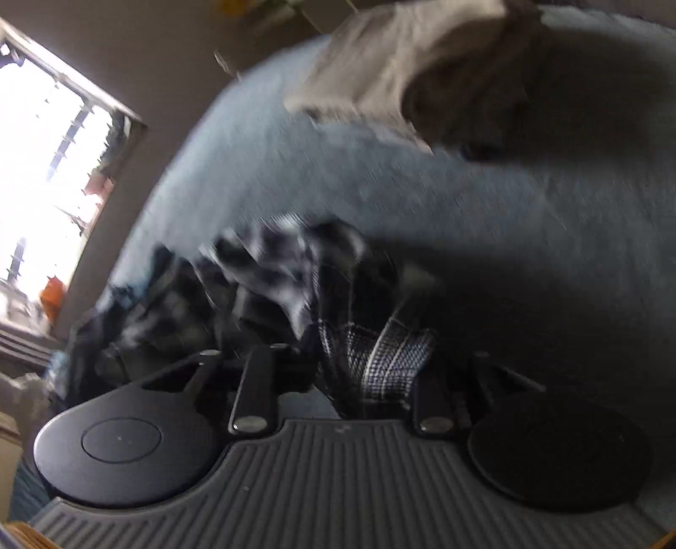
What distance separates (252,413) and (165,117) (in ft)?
5.407

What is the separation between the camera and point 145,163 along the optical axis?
1.305 meters

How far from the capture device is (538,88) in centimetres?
21.6

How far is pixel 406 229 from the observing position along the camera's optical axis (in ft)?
0.833

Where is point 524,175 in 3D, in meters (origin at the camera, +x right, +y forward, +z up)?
(0.138, 0.202, 0.064)

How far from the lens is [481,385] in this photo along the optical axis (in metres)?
0.067

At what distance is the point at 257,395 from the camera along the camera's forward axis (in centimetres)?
6.8

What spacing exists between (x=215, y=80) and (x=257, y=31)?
320mm

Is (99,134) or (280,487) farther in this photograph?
(99,134)

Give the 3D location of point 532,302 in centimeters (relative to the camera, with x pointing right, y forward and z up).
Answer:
(11.8, 16.5, -2.5)

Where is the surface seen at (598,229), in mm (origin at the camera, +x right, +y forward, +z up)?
(167, 152, 20)

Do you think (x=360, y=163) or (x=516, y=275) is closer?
(x=516, y=275)

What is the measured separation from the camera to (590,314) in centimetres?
13.9

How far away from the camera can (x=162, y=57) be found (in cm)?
109.6

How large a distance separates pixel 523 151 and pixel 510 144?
0.046ft

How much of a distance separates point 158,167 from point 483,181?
158.2 cm

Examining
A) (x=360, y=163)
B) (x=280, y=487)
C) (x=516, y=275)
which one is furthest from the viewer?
(x=360, y=163)

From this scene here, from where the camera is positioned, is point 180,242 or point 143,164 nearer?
point 180,242

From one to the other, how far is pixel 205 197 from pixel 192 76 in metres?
1.097

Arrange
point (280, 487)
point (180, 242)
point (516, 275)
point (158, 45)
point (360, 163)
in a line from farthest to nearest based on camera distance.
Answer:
point (158, 45), point (180, 242), point (360, 163), point (516, 275), point (280, 487)

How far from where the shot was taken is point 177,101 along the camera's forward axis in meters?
1.250

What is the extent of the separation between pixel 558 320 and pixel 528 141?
0.146 metres

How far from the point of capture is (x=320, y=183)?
360mm
